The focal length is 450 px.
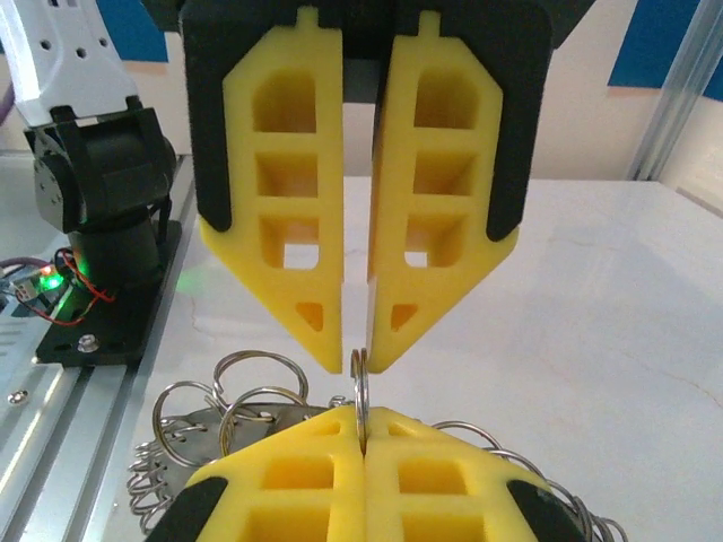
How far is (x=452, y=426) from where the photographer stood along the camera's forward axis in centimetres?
29.0

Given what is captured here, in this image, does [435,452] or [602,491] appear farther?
[602,491]

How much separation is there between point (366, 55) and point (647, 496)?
297 millimetres

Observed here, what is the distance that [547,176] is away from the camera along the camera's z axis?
76.0cm

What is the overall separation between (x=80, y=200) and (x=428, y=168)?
0.293 m

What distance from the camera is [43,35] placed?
0.262 metres

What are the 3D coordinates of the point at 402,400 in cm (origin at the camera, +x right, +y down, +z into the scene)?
(3.0, 9.0, 30.8)

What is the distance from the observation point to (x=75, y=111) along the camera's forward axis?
10.97 inches

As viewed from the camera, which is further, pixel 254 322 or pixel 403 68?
pixel 254 322

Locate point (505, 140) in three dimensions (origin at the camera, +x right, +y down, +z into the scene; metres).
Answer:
(0.025, -0.022, 0.076)

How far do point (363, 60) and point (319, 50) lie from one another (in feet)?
0.130

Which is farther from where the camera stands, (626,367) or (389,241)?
(626,367)

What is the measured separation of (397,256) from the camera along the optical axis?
0.264ft

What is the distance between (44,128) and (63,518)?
23.0 cm

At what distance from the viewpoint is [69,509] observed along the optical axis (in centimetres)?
23.0

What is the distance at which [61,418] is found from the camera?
10.82 inches

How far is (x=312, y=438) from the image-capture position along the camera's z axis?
0.248 ft
